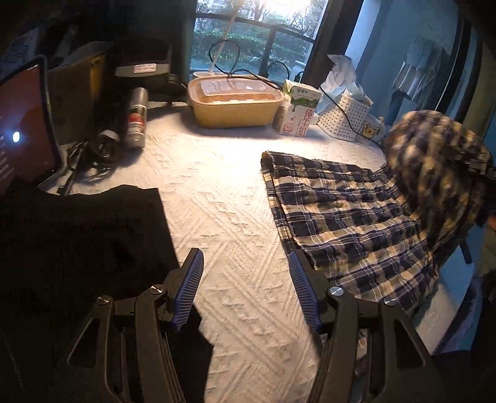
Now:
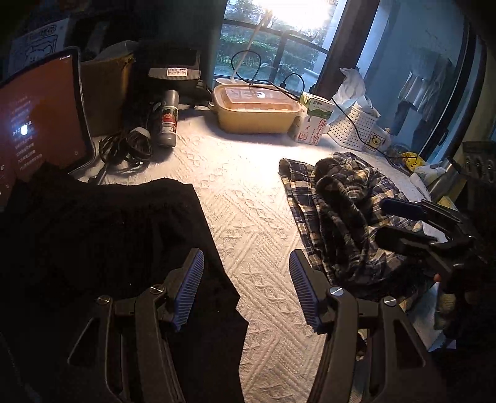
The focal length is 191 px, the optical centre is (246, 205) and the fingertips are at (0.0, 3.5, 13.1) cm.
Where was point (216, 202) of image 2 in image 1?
[182, 207]
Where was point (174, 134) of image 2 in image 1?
[141, 135]
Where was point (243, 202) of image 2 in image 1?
[214, 205]
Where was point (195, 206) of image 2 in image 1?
[157, 214]
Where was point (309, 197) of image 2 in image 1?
[295, 194]
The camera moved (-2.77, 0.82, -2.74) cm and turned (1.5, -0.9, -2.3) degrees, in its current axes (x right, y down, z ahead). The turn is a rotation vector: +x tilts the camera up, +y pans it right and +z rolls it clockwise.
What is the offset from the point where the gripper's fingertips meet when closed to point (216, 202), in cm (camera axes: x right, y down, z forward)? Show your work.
In image 1: (182, 207)
Lens distortion: small
With the camera's turn undone = (182, 207) rotated by (-1.5, 0.9, 2.3) degrees = (185, 209)
Shift in x = 185 - 216 = -31 px
Pixels from centre = 185 - 246 = -61 px
Depth = (focal length × move right - pixels from centre × move ahead) / shift = (191 × (-2.77) - (-61) × (-2.74)) / (-31) = (-529.07 - 167.14) / (-31) = -696.21 / (-31) = 22.5 cm
Right of the camera = (x - centre x) × depth / focal length = (216 - 246) × 22.5 / 191 = -3.5 cm
Down from the camera = (y - centre y) × depth / focal length = (202 - 205) × 22.5 / 191 = -0.4 cm
From the fingertips = (right, down, depth) - fingertips = (-3.5, -0.4, 22.5) - (0.0, 3.5, 13.1) = (-3.5, -3.9, 9.4) cm
Between the fingers? no
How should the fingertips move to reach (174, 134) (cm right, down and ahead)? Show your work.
In image 1: (141, 135)
Lens distortion: too large to triangulate
Depth ≈ 24.0 cm
Right of the camera ≈ -10.0 cm
Down from the camera ≈ -9.9 cm
From the fingertips = (right, down, depth) - fingertips = (-10.0, -9.9, 24.0) - (0.0, 3.5, 13.1) = (-10.0, -13.4, 10.9) cm
Between the fingers? no
